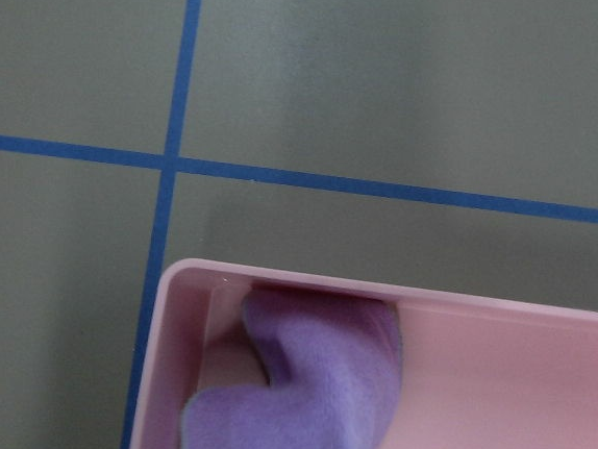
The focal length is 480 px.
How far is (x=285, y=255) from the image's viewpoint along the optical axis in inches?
12.82

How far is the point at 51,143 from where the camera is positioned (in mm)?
326

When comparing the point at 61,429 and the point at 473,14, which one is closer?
the point at 61,429

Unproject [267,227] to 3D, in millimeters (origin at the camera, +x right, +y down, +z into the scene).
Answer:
(-22, 2, 327)

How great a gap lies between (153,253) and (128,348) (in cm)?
6.4

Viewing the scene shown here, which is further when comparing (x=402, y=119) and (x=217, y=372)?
(x=402, y=119)

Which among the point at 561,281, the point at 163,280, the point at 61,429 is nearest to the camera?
the point at 163,280

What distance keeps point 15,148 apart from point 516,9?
0.367m

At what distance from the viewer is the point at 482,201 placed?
1.101ft

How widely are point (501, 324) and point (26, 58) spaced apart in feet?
1.220

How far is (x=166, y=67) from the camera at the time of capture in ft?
1.101

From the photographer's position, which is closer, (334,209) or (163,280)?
(163,280)

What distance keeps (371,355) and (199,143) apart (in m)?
0.181

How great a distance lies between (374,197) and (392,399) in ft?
0.432

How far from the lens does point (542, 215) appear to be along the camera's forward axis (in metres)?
0.336

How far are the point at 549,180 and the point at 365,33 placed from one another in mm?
167

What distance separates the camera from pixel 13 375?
0.310 metres

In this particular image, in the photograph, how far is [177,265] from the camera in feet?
0.725

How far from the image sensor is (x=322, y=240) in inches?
12.91

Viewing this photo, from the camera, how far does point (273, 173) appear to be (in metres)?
0.331

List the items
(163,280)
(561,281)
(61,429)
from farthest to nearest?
(561,281) → (61,429) → (163,280)

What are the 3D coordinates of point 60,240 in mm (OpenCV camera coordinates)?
(-158, 10, 320)

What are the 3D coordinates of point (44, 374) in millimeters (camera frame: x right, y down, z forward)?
(-165, 97, 311)
